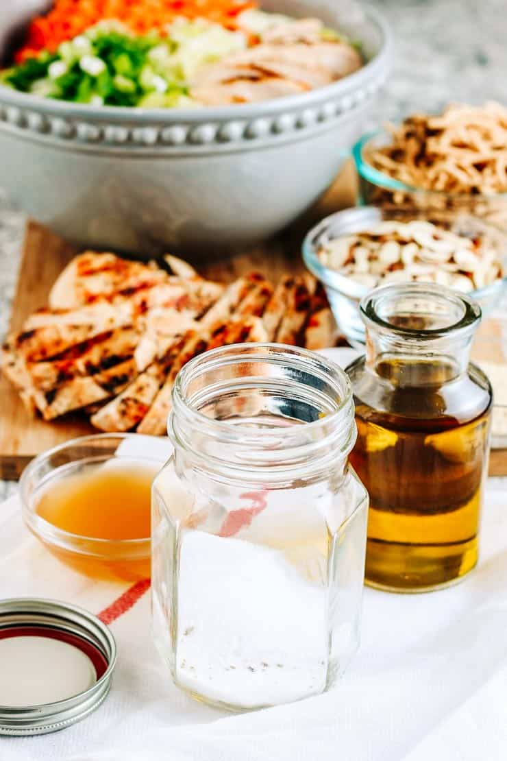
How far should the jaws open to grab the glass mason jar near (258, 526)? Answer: about 3.1 inches
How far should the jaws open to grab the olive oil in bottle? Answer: about 2.1 inches
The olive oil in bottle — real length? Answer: about 4.8 inches
